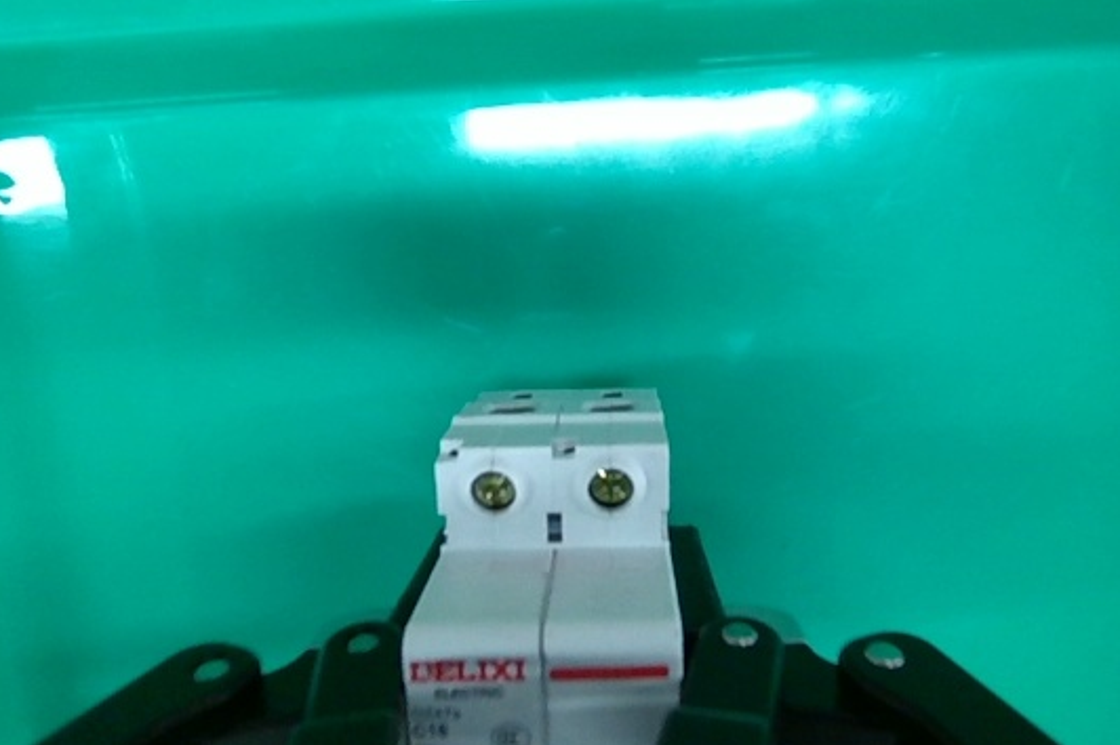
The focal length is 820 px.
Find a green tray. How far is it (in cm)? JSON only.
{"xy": [908, 186], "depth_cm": 18.1}
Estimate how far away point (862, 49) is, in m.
0.17
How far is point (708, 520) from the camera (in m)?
0.19
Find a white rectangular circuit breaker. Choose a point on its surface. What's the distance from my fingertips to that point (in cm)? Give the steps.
Where the fingertips would meet: at (568, 569), depth ≈ 16.4 cm
White rectangular circuit breaker: at (544, 632), depth ≈ 10.7 cm
Forward = object depth - fingertip depth = 10.7 - 16.4 = -5.7 cm
Right of the fingertips ≈ 0.1 cm
Down from the fingertips ≈ -1.2 cm
Distance = sqrt(forward^2 + right^2 + down^2) = sqrt((-5.7)^2 + 0.1^2 + (-1.2)^2) = 5.8 cm
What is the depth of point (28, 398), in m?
0.18
